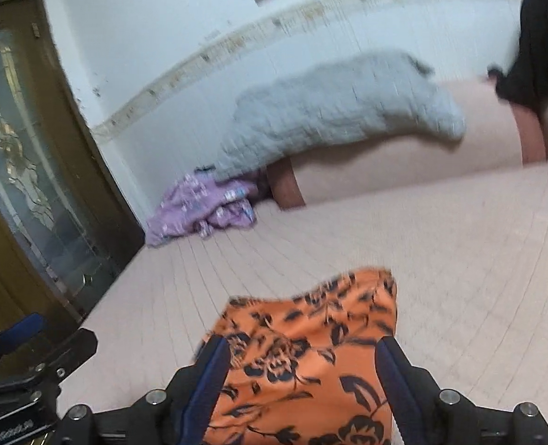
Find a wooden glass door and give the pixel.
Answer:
[20,157]

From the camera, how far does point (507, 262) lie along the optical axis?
32.7cm

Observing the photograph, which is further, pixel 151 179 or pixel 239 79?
pixel 151 179

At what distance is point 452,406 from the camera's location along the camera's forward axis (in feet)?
0.196

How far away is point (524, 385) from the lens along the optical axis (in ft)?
0.574

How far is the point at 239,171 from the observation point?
794mm

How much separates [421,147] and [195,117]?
88.1 cm

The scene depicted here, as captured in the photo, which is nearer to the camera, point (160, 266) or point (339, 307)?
point (339, 307)

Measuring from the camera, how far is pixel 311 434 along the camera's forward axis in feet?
0.606

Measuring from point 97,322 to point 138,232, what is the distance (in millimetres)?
797

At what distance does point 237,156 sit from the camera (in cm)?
77.2

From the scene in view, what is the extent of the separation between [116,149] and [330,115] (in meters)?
1.169

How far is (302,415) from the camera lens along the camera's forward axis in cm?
20.4

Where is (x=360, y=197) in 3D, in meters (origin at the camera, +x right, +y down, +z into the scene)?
(0.218, -0.066, 0.716)

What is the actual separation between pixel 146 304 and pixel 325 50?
0.951m

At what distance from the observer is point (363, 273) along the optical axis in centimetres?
36.9

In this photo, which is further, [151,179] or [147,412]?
[151,179]

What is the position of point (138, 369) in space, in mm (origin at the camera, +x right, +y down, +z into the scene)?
(-252, 252, 430)
